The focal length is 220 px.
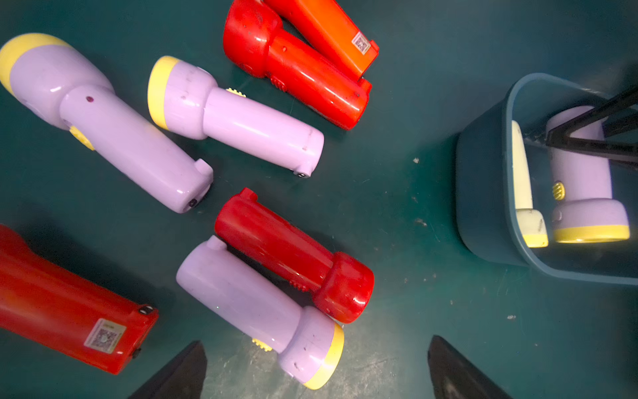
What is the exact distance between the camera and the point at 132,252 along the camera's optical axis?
0.166 metres

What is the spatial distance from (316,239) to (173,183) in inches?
4.53

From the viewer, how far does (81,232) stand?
6.28 inches

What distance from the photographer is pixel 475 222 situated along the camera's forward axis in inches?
7.81

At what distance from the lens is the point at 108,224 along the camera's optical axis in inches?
6.45

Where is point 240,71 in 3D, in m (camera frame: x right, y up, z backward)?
(-0.066, 0.116, -0.197)

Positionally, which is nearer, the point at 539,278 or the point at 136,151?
the point at 136,151

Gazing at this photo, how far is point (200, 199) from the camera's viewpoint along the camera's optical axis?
0.173 metres

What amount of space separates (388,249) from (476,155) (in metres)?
0.111

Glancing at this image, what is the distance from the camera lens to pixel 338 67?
0.647 feet

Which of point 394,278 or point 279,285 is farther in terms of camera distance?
point 394,278

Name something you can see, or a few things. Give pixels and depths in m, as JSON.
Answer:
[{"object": "lilac flashlight", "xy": [255, 308], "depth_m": 0.149}]

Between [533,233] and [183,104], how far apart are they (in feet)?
0.978

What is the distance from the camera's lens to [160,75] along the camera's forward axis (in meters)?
0.142

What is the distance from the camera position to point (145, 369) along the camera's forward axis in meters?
0.161

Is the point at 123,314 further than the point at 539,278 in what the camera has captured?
No

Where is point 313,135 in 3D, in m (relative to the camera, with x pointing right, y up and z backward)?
(-0.001, 0.054, -0.171)

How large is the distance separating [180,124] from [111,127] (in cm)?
3.8
